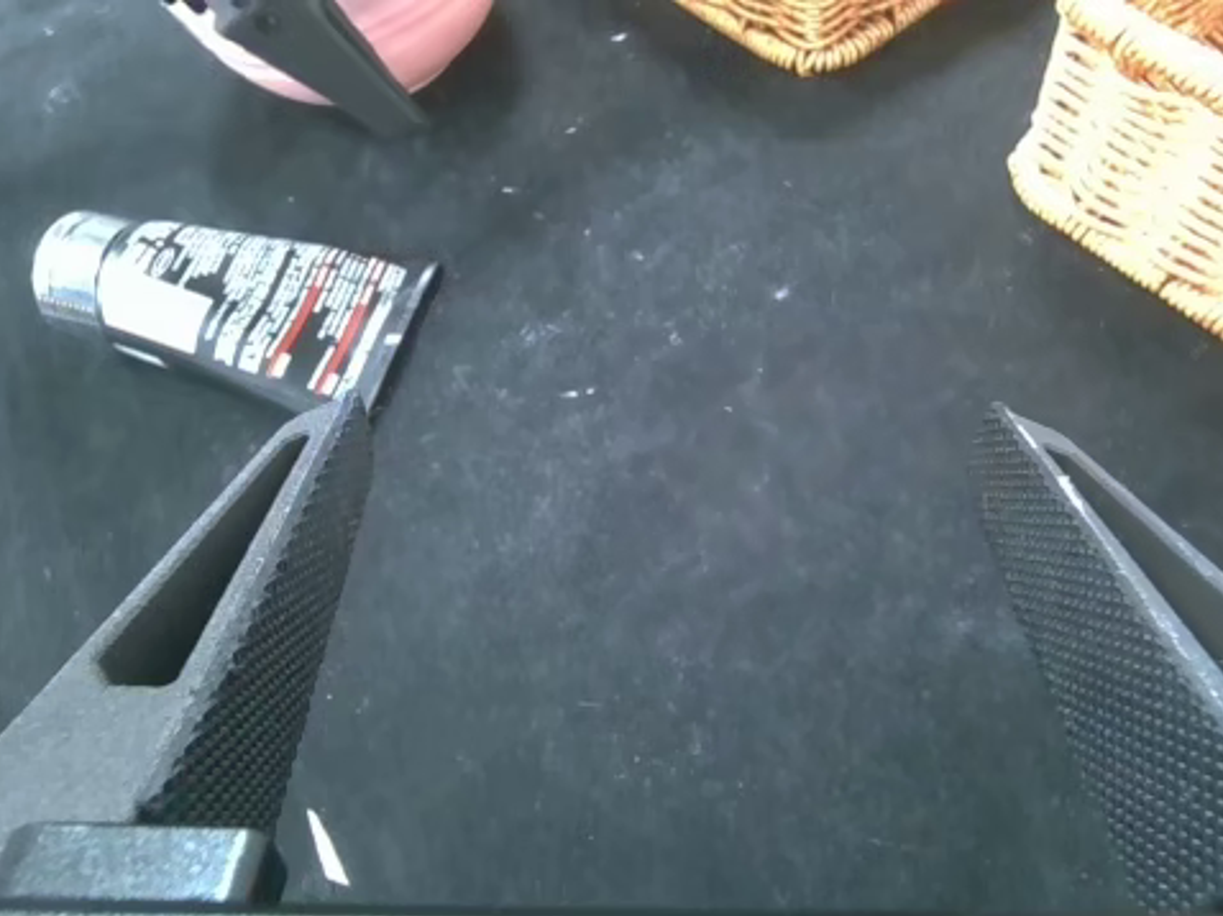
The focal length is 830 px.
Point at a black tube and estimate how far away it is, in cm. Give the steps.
Position in the image: (231, 295)
Edges: (30, 272), (394, 345)
Span in the image = √((394 - 30)² + (345 - 272)²) = 371 px
Real span ≈ 12.8 cm
Distance from the camera = focal length × real span / span in the image = 830 × 12.8 / 371 = 28.6 cm
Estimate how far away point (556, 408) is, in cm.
26.7
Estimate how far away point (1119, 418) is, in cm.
22.5
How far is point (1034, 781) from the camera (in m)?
0.188
